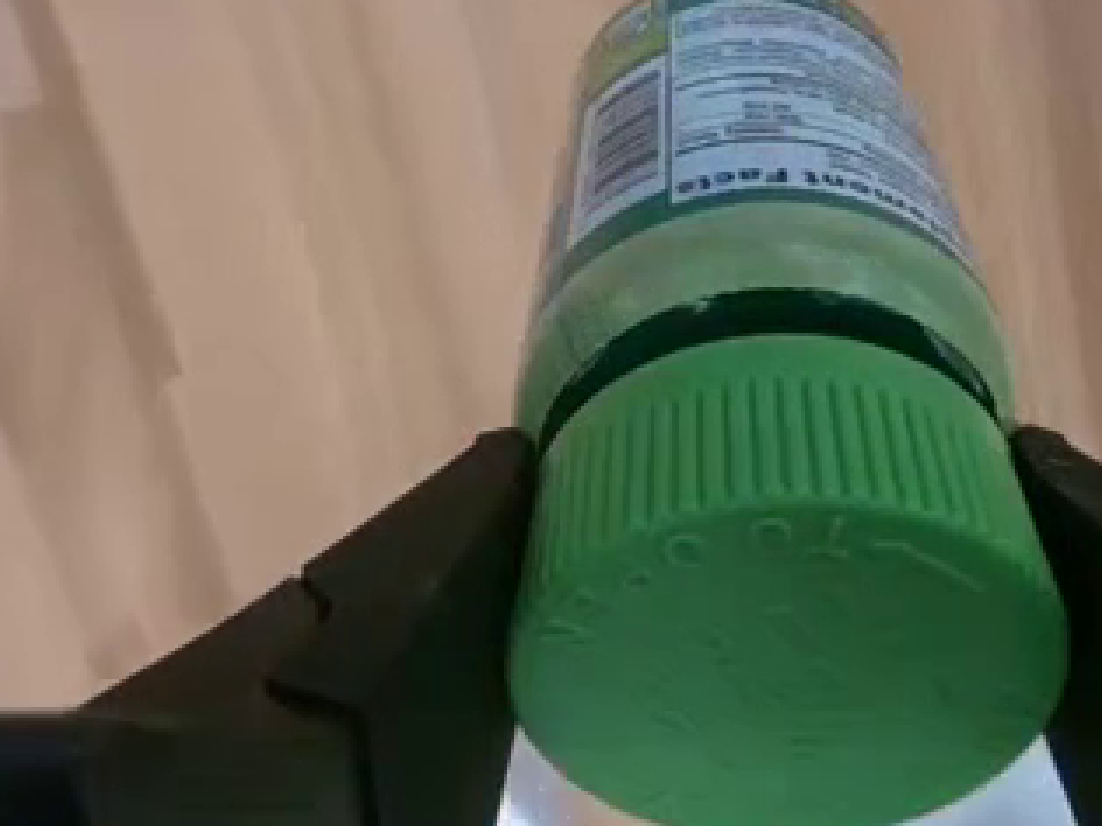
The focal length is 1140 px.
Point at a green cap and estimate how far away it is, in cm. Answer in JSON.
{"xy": [792, 642], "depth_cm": 8.4}
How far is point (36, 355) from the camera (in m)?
0.313
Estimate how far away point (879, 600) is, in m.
0.082
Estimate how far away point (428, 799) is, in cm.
7.0
